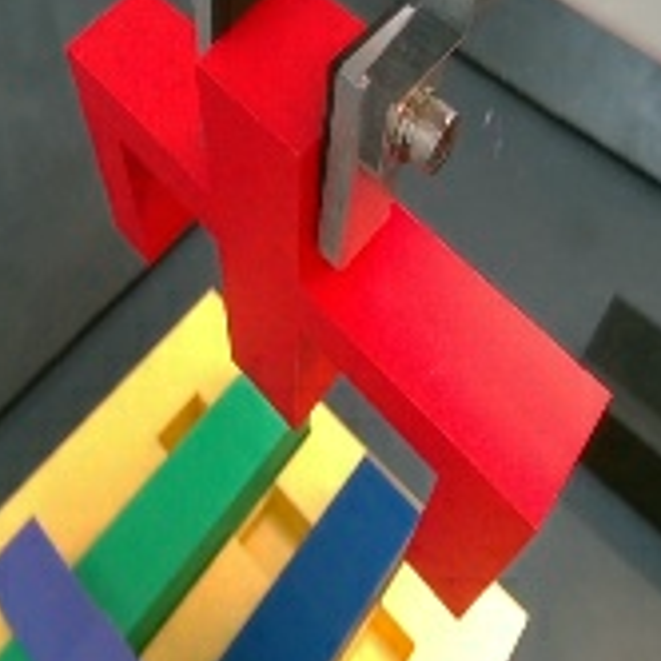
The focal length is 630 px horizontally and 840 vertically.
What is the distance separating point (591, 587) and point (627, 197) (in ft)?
0.911

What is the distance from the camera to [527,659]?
379 millimetres

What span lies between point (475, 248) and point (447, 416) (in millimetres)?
396

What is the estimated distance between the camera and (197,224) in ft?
1.643

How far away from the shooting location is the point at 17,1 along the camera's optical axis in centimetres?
39.6

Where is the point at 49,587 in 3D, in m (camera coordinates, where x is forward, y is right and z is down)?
(0.266, -0.124, 0.086)

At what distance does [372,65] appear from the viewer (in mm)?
113

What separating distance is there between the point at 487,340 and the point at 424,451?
0.024m

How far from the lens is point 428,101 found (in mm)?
115

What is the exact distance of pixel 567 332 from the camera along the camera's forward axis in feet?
1.611

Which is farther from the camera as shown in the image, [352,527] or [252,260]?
[352,527]

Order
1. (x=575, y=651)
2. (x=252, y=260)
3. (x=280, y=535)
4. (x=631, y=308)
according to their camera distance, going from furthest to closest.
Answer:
(x=631, y=308)
(x=575, y=651)
(x=280, y=535)
(x=252, y=260)

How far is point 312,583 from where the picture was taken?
29.9 centimetres

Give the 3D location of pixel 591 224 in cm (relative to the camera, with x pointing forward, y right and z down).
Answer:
(54.7, 21.5, -6.7)

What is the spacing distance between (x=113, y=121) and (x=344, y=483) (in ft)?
0.627

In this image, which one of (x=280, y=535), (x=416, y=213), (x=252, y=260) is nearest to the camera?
(x=252, y=260)

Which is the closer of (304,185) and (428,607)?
(304,185)

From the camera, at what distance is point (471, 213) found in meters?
0.538

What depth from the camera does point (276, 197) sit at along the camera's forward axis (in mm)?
135

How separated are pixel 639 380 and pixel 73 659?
393 millimetres

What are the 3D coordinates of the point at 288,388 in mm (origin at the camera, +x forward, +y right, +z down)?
(190, -13, 13)

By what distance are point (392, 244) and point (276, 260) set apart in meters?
0.029

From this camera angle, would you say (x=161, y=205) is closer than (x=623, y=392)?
Yes
